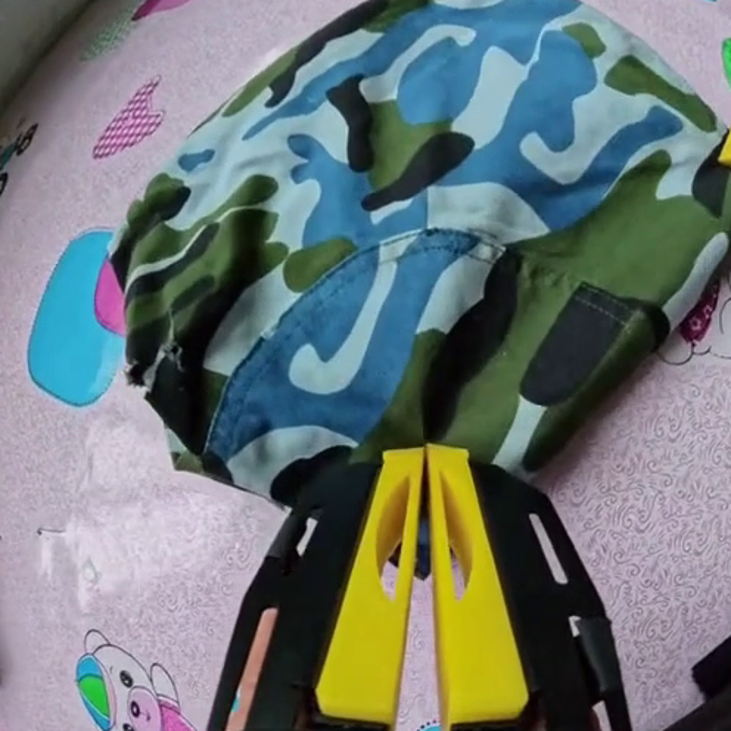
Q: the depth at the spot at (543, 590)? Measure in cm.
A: 6.9 centimeters
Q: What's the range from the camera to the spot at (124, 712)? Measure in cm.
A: 22.3 centimeters
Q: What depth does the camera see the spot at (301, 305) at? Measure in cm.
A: 20.2 centimeters
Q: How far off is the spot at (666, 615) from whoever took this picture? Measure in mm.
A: 163 millimeters
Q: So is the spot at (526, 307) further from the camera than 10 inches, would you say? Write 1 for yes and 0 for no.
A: 0
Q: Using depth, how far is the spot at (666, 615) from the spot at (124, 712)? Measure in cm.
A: 40.3 centimeters
